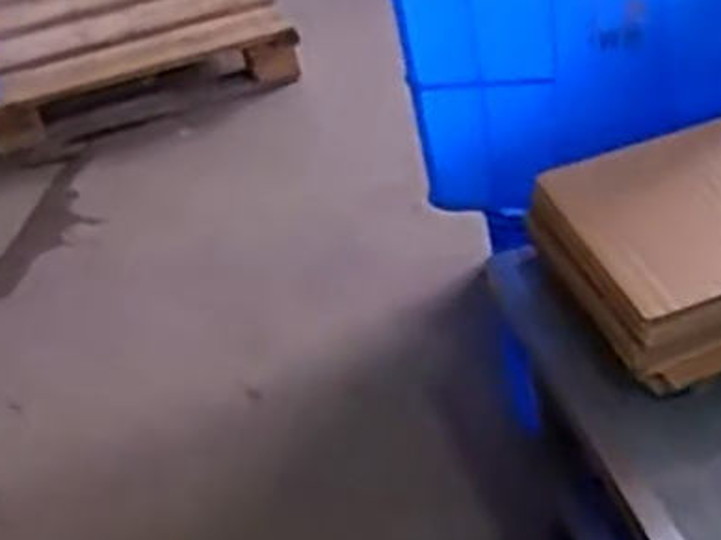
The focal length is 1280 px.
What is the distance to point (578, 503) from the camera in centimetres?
153.1

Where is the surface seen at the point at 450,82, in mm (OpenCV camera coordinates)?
(95, -198, 1353)

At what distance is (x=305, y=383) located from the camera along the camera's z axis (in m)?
1.831

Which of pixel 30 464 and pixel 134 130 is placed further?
pixel 134 130

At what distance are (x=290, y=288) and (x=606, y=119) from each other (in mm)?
820

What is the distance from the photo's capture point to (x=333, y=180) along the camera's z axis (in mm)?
2227

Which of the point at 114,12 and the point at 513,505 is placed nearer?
the point at 513,505

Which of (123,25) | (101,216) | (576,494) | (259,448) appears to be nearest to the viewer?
(576,494)

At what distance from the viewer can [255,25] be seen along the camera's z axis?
92.00 inches

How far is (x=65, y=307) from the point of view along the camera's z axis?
202.8cm

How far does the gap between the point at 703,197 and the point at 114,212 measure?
125.8cm

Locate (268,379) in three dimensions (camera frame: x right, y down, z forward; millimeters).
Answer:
(-124, 152, 1848)

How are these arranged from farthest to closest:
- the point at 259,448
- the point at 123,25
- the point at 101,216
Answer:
the point at 123,25 > the point at 101,216 > the point at 259,448

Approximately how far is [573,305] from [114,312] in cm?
100.9

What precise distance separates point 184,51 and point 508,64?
3.869ft

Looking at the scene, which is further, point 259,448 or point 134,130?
point 134,130

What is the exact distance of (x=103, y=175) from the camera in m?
2.250

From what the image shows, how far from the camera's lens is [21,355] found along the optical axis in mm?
1971

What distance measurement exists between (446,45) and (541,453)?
22.04 inches

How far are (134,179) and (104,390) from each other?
18.66 inches

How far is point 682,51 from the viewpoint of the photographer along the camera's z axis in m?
1.261

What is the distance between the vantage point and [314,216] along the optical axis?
2159 mm

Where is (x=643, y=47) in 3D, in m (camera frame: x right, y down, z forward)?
(0.285, -0.226, 1.271)
